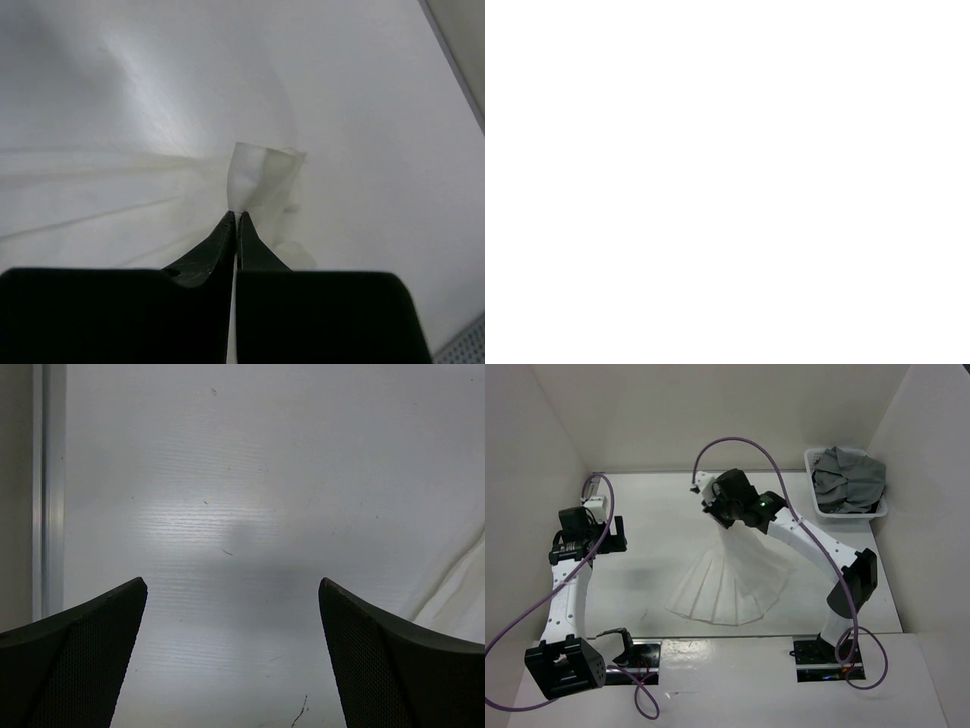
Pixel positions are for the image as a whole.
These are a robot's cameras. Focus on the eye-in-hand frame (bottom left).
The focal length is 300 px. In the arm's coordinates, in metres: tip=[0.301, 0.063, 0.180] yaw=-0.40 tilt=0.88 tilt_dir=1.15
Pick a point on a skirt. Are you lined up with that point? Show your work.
Skirt: pixel (462, 591)
Going straight down, the gripper lands at: (234, 563)
Gap right in the image ≈ 0.248 m
Gap up in the image ≈ -0.030 m
Image right, in the arm's axes = (cos(yaw), sin(yaw)) = (cos(-0.40), sin(-0.40)) = (0.921, -0.389)
Image up, in the arm's axes = (-sin(yaw), cos(yaw)) = (0.389, 0.921)
Move = gap right × image right + gap up × image up = 0.248 × (0.921, -0.389) + (-0.030) × (0.389, 0.921) = (0.217, -0.124) m
Target = tip + move = (0.301, 0.063) + (0.217, -0.124) = (0.518, -0.061) m
Length of the move = √(0.217² + (-0.124)²) = 0.250 m
Lined up (within 0.02 m)? 0.250 ≥ 0.02, so no
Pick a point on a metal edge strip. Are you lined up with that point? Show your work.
Metal edge strip: pixel (47, 493)
Going straight down, the gripper lands at: (234, 563)
Gap right in the image ≈ -0.209 m
Gap up in the image ≈ 0.075 m
Image right, in the arm's axes = (cos(yaw), sin(yaw)) = (cos(-0.40), sin(-0.40)) = (0.921, -0.389)
Image up, in the arm's axes = (-sin(yaw), cos(yaw)) = (0.389, 0.921)
Move = gap right × image right + gap up × image up = -0.209 × (0.921, -0.389) + 0.075 × (0.389, 0.921) = (-0.163, 0.150) m
Target = tip + move = (0.301, 0.063) + (-0.163, 0.150) = (0.138, 0.213) m
Length of the move = √((-0.163)² + 0.150²) = 0.222 m
Lined up (within 0.02 m)? 0.222 ≥ 0.02, so no
